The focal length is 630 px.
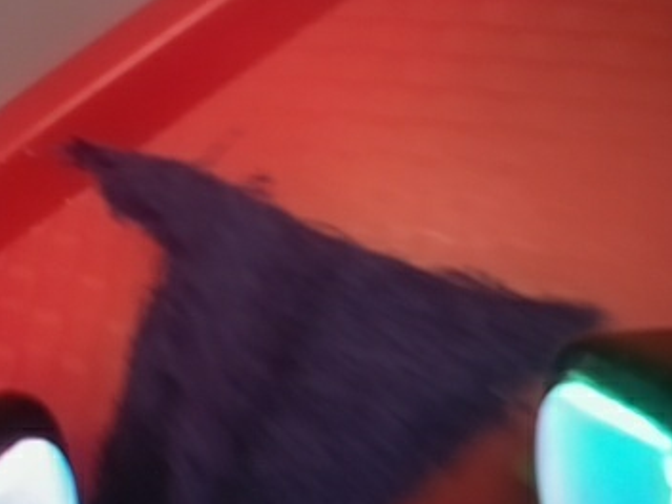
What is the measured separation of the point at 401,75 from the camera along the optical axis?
13.3 cm

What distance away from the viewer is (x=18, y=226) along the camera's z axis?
0.427ft

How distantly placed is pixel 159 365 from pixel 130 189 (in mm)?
36

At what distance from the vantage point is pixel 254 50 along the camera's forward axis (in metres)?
0.134

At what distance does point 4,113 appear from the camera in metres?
0.128

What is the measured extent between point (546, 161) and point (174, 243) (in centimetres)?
7.7

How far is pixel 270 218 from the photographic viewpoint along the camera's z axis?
12.5 cm

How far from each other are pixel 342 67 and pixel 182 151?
0.127ft

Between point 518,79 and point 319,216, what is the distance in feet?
0.169

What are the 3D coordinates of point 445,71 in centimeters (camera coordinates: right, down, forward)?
(2.4, -3.8, 13.3)

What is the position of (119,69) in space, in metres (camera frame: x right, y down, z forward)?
(-0.045, -0.038, 0.126)

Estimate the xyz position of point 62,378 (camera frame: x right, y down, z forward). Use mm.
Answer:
(-55, 26, 124)

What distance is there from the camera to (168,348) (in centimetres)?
12.0

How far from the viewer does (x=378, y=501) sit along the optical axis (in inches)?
4.39

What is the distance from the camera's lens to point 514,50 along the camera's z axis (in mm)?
133

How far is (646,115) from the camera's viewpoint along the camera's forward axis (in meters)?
0.129

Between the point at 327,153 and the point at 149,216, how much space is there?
3.9 centimetres
